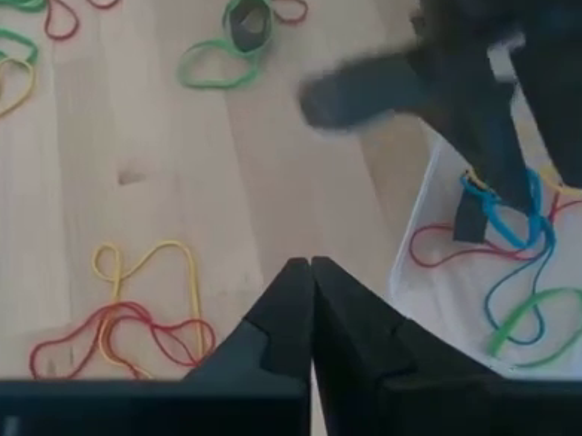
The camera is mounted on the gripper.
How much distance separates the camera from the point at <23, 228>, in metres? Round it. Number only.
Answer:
0.36
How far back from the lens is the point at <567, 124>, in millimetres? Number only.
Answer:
238
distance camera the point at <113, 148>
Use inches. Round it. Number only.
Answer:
15
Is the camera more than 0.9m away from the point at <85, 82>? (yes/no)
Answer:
no
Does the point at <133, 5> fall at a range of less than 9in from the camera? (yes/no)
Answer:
no
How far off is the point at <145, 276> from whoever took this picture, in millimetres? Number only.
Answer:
343
